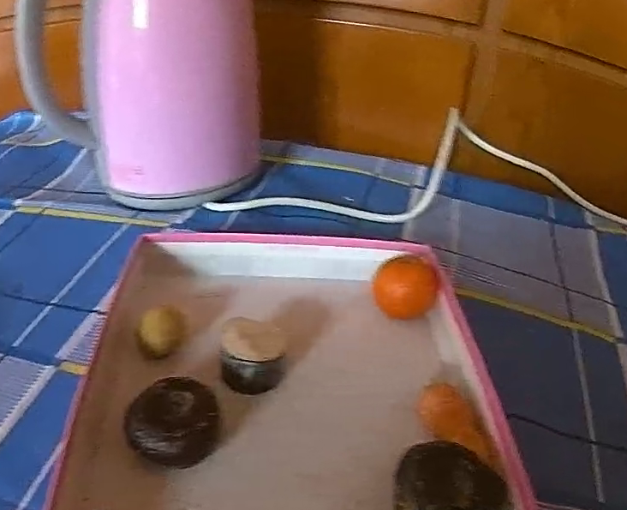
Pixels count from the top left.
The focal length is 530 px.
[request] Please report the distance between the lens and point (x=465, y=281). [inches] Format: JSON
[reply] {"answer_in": 14.4}
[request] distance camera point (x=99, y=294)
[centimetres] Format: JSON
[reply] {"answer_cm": 32.2}
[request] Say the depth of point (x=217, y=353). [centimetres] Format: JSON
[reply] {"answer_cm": 27.5}
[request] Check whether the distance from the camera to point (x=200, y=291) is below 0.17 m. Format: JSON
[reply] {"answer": false}
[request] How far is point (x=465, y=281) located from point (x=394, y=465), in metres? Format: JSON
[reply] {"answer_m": 0.178}
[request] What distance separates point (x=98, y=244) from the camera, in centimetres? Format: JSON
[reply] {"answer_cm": 37.3}
